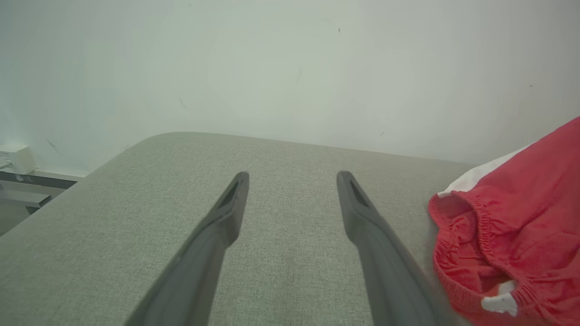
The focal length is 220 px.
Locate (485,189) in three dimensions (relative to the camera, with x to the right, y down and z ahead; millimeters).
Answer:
(243, 22, 264)

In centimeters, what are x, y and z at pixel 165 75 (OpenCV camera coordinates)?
(-33.4, -26.0, 57.7)

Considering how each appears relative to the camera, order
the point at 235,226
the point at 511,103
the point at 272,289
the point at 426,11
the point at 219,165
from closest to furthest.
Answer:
the point at 235,226 → the point at 272,289 → the point at 219,165 → the point at 426,11 → the point at 511,103

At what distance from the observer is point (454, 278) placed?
21.7 centimetres

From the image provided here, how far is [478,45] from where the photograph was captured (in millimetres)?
536

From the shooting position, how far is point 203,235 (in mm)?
74

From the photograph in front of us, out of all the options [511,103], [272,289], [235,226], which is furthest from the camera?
[511,103]

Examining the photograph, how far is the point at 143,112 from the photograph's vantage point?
62.3cm

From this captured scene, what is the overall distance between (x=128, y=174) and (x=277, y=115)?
0.401 metres

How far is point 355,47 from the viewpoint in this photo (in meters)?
0.546

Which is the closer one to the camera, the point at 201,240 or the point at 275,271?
the point at 201,240

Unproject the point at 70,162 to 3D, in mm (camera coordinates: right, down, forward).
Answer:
(-731, -32, 699)

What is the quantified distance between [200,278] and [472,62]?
2.544ft

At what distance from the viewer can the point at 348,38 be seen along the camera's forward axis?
53.7cm

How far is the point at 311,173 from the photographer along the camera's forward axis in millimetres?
361

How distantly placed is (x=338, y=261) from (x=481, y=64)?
2.233ft

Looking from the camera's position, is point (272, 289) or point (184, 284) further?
point (272, 289)

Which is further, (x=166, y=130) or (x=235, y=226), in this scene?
(x=166, y=130)

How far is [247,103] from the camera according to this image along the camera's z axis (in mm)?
611

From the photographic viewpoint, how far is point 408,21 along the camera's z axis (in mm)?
519

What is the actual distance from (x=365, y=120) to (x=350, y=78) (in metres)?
0.127

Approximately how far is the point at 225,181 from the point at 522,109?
0.848 m

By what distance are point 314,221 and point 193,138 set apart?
329mm
